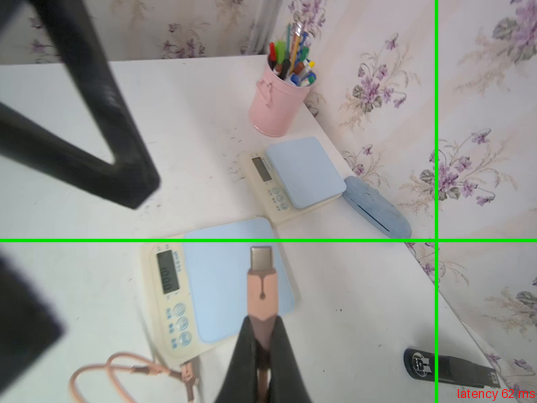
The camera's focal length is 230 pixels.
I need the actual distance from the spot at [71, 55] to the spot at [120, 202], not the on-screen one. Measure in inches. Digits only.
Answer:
1.7
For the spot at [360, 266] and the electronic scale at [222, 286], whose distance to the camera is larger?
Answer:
spot at [360, 266]
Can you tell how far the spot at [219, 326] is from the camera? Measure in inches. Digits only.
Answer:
10.0
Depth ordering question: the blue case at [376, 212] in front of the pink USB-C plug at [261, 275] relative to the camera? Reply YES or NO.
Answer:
NO
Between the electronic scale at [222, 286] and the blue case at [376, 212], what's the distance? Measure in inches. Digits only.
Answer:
12.3
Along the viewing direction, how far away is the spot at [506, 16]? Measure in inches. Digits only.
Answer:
12.2
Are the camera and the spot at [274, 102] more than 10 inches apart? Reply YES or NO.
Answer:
YES
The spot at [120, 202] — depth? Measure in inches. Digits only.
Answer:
3.1
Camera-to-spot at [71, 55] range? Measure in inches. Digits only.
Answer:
2.4
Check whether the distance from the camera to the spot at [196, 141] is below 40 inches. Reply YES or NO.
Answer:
YES
